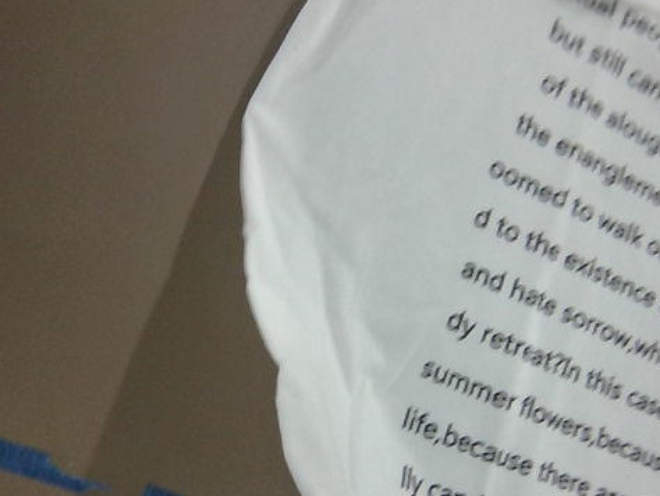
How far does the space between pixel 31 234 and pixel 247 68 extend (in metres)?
0.106

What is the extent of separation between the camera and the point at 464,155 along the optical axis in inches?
11.25

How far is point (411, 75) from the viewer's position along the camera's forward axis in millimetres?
283

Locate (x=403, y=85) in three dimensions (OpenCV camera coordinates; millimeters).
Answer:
(31, -68, 281)

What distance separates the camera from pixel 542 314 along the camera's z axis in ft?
0.948

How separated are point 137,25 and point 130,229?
0.079m

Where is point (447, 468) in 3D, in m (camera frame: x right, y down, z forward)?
(0.049, 0.092, 0.269)

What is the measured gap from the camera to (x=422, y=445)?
0.266 m

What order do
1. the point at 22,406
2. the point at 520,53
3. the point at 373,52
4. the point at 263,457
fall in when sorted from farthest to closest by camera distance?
1. the point at 520,53
2. the point at 373,52
3. the point at 263,457
4. the point at 22,406

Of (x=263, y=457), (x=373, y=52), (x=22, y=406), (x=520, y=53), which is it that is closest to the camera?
(x=22, y=406)

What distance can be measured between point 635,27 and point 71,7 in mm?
254

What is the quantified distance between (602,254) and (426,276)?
0.087 metres

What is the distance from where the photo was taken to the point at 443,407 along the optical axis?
0.271 meters

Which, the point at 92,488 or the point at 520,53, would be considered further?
the point at 520,53

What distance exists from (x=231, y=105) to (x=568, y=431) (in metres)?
0.201

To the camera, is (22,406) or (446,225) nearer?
(22,406)

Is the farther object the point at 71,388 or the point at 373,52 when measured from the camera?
the point at 373,52

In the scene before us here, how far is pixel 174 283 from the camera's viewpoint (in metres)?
0.247

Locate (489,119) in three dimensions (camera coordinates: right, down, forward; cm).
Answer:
(6.9, -5.6, 29.1)

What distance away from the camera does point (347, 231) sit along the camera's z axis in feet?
0.875

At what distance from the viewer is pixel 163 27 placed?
0.837 ft

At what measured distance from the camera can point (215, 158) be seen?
25.7 centimetres

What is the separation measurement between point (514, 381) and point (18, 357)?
20.1 centimetres
